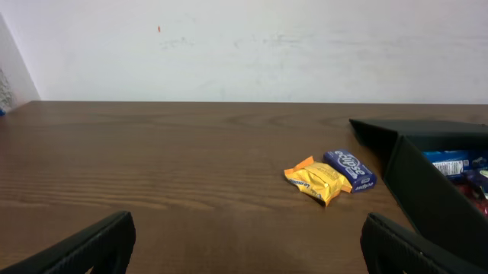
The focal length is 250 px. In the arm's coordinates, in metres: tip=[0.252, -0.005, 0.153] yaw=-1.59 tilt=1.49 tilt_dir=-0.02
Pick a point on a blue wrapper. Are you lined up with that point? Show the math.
Blue wrapper: at (341, 160)
Spot straight below the gripper: below the picture
Offset right in the picture ≈ 0.143 m
Offset up in the picture ≈ 0.235 m
Picture right, in the arm's axes = (cos(yaw), sin(yaw)) = (cos(-1.59), sin(-1.59)) = (-0.019, -1.000)
Picture up, in the arm's axes = (-sin(yaw), cos(yaw)) = (1.000, -0.019)
Move = offset right · picture right + offset up · picture up = 0.143 · (-0.019, -1.000) + 0.235 · (1.000, -0.019) = (0.232, -0.147) m
New position = tip + move = (0.252, -0.005) + (0.232, -0.147) = (0.484, -0.152) m
Length of the move = √(0.232² + (-0.147)²) = 0.275 m
Lined up (within 0.02 m)? 0.275 ≥ 0.02, so no
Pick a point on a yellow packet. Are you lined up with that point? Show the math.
Yellow packet: at (316, 178)
Spot straight below the gripper: below the picture
Offset right in the picture ≈ 0.095 m
Offset up in the picture ≈ 0.193 m
Picture right, in the arm's axes = (cos(yaw), sin(yaw)) = (cos(-1.59), sin(-1.59)) = (-0.019, -1.000)
Picture up, in the arm's axes = (-sin(yaw), cos(yaw)) = (1.000, -0.019)
Move = offset right · picture right + offset up · picture up = 0.095 · (-0.019, -1.000) + 0.193 · (1.000, -0.019) = (0.191, -0.099) m
New position = tip + move = (0.252, -0.005) + (0.191, -0.099) = (0.443, -0.104) m
Length of the move = √(0.191² + (-0.099)²) = 0.215 m
Lined up (within 0.02 m)? 0.215 ≥ 0.02, so no
